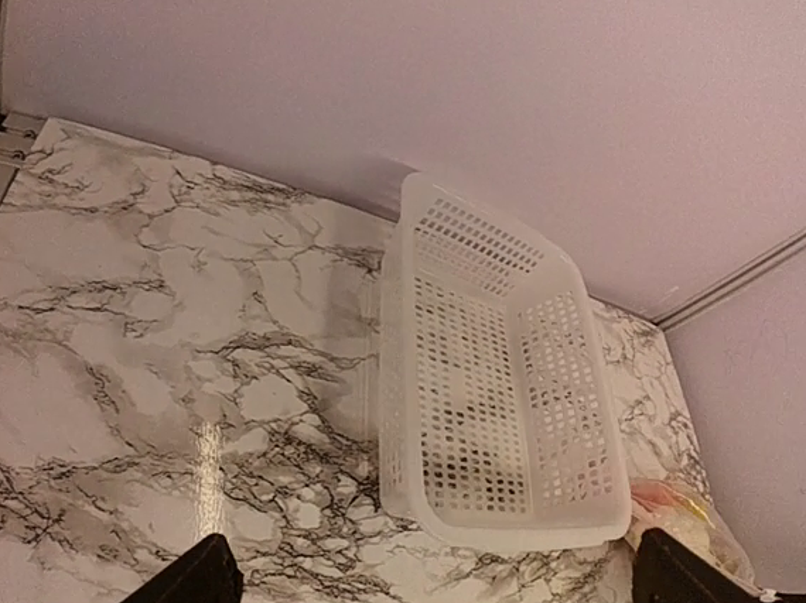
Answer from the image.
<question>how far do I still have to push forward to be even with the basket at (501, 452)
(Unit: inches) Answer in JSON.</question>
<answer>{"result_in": 12.8}</answer>
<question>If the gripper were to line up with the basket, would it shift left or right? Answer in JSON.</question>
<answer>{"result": "right"}</answer>
